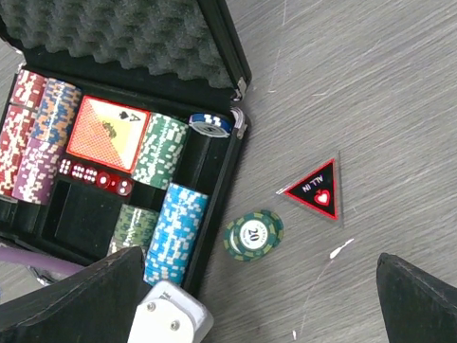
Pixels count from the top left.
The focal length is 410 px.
From the hand's current position, the case @ 137,43 is to the left.
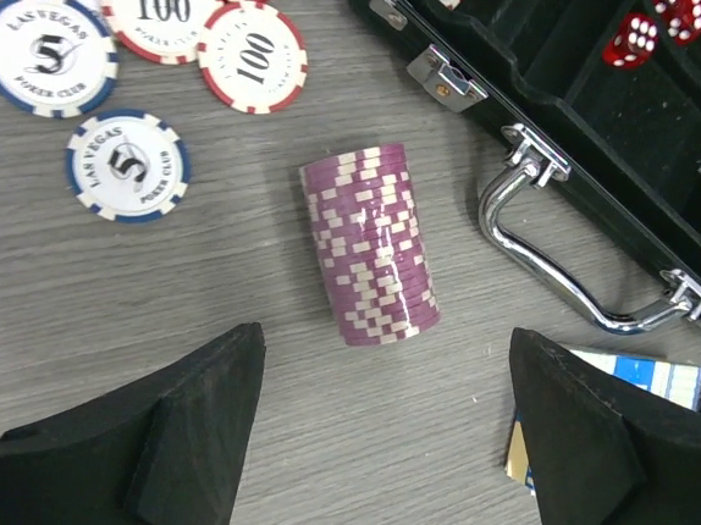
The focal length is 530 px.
From the hand's current position, the black briefcase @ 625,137 is to the right.
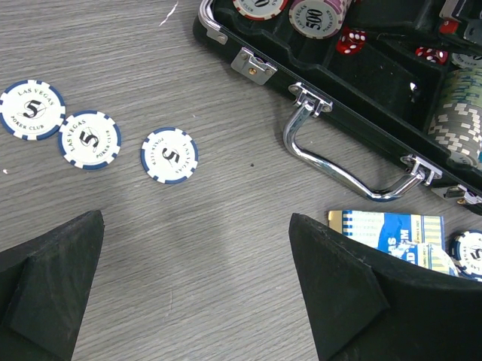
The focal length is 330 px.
From the hand's current position, the case handle @ 310,104 is to the right.
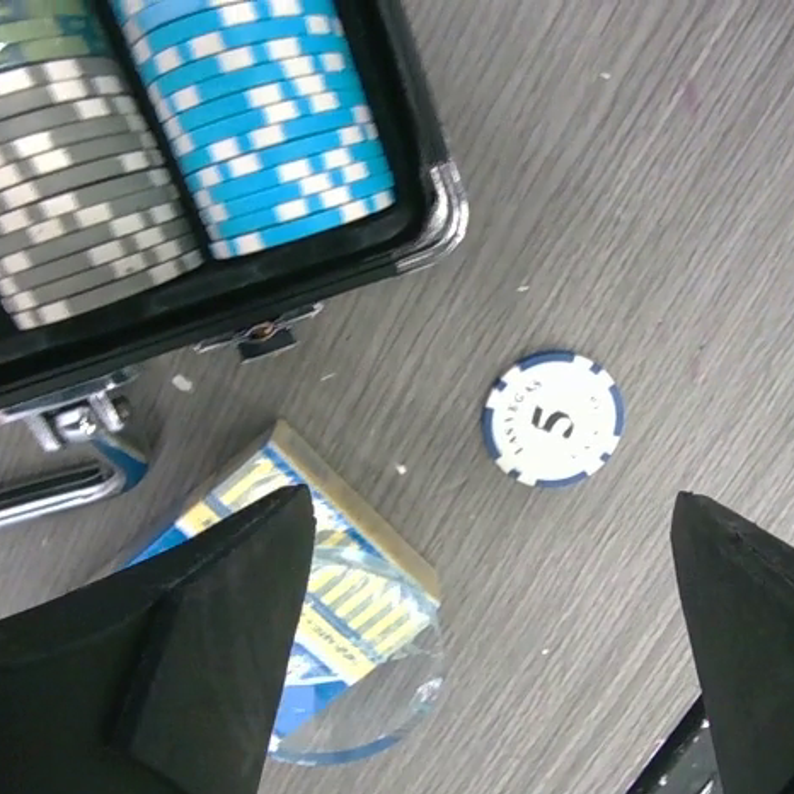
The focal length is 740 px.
From the hand's current position, the blue chip @ 554,399 is to the right.
